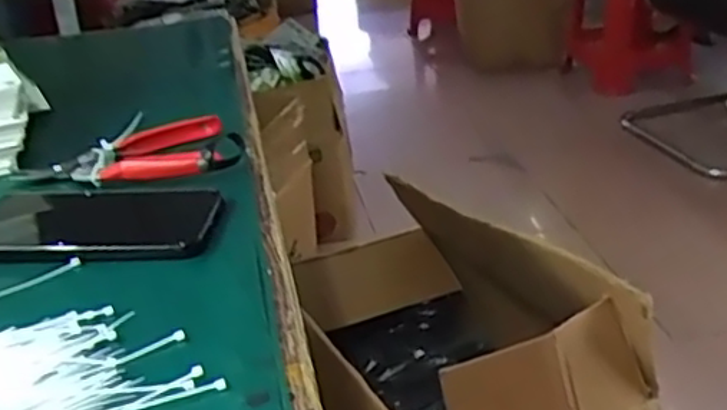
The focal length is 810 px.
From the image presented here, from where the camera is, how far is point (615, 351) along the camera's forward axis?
0.989 m

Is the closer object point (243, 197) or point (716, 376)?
point (243, 197)

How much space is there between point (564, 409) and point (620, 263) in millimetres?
1043

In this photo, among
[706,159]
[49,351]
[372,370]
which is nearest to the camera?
[49,351]

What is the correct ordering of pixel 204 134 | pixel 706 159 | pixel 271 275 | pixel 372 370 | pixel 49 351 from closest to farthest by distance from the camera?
pixel 49 351
pixel 271 275
pixel 204 134
pixel 372 370
pixel 706 159

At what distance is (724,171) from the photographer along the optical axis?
233.5 cm

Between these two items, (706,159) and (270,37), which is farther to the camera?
(706,159)

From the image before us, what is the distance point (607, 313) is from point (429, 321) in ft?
1.571

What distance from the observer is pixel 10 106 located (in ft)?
1.979

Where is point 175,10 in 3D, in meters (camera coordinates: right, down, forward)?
(-0.499, -0.516, 2.150)

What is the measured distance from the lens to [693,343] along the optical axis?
5.591ft

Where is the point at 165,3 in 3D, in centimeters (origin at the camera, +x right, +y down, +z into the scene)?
(-51.7, -52.7, 211.5)

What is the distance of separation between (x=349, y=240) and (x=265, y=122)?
49.6cm

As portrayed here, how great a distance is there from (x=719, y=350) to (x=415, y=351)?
76.4 centimetres

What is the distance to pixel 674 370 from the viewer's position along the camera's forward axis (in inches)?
67.77

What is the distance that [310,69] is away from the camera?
6.473ft

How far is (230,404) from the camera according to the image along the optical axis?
0.366 m

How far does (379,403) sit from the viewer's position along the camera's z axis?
3.306 ft

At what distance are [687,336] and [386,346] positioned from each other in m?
0.729

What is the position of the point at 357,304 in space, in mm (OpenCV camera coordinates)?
(-9, 162, 1321)

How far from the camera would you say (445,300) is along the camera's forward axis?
1.401m

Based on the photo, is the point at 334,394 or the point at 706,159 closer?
the point at 334,394

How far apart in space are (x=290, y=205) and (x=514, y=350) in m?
0.819
